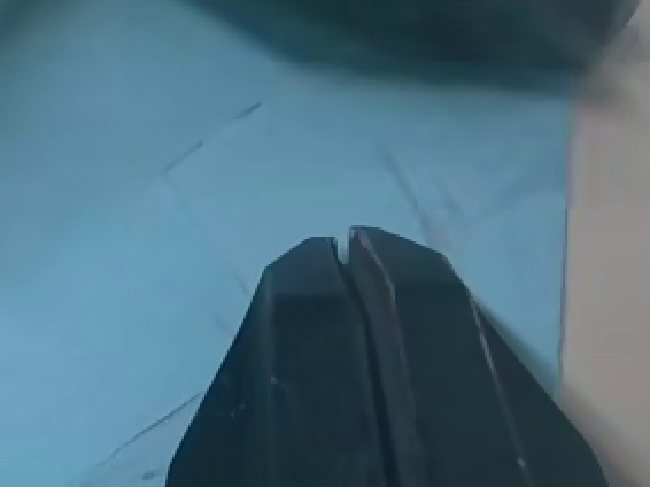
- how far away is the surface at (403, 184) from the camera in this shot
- 10.5 cm.
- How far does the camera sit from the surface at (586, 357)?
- 9.8 cm.
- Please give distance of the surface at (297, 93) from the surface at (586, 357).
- 4.6 cm.
